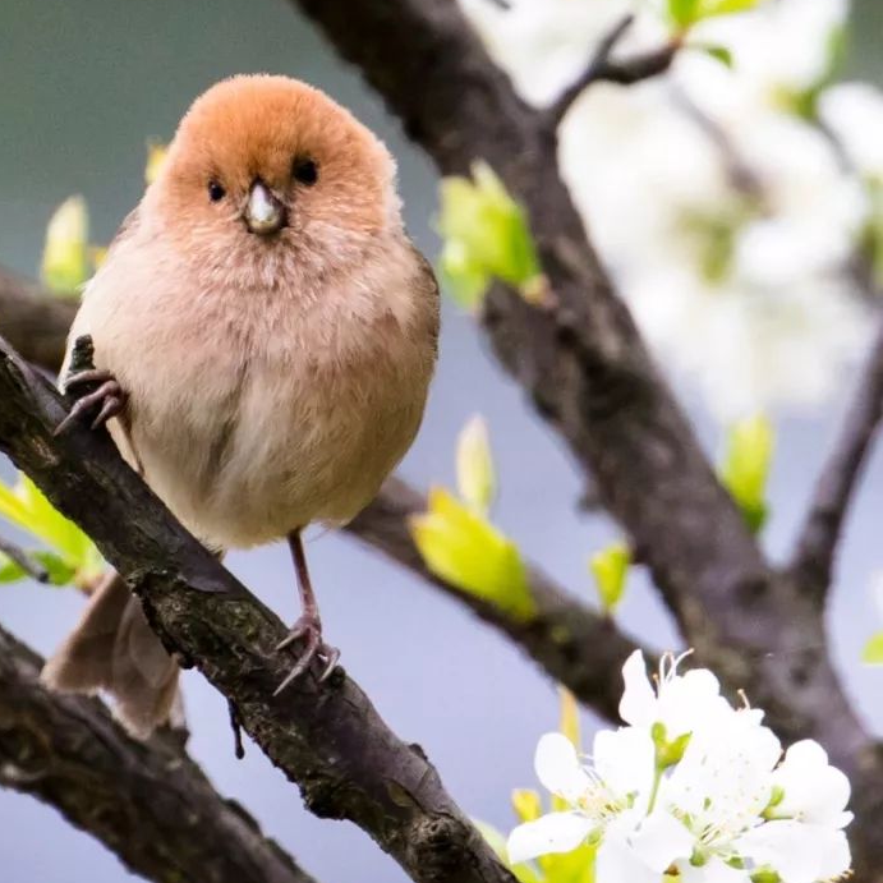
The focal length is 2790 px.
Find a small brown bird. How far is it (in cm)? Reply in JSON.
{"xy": [248, 353], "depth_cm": 39.2}
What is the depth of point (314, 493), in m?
0.401
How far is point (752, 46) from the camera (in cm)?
51.0
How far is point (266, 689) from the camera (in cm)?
32.5
